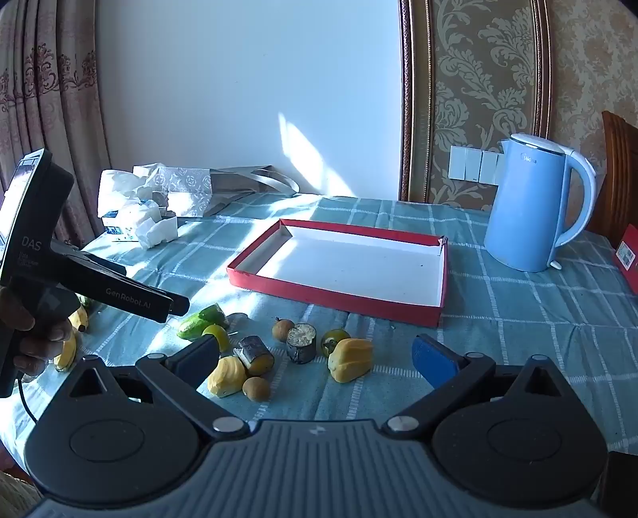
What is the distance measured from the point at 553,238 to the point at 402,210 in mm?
355

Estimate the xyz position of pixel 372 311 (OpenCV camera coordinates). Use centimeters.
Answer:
(7.1, 5.9, 37.4)

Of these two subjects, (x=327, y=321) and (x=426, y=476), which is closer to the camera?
(x=426, y=476)

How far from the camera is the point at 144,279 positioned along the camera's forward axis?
0.480 meters

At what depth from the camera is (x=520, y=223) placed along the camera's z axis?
0.426 meters

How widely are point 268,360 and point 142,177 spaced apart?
609 mm

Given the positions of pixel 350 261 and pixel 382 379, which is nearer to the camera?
pixel 382 379

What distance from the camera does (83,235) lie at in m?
0.935

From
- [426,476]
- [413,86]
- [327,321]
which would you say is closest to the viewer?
[426,476]

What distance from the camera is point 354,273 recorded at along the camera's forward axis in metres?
0.463

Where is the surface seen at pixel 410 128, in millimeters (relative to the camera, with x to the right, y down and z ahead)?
(235, -343, 665)

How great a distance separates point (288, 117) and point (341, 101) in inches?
6.73

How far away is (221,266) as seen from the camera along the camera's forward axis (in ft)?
1.654

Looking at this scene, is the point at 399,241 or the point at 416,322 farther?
the point at 399,241

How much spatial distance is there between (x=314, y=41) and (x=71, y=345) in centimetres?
90.4

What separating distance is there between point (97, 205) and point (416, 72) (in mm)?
1285

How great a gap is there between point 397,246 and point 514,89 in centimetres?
54.6

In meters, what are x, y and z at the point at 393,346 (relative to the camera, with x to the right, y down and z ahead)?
(0.093, 0.097, 0.342)

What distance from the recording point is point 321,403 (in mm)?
283

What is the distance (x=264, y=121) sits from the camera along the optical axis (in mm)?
857

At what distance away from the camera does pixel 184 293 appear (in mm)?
443

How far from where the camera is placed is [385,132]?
2.528ft

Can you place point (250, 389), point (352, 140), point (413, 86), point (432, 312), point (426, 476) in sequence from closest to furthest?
1. point (426, 476)
2. point (250, 389)
3. point (432, 312)
4. point (413, 86)
5. point (352, 140)
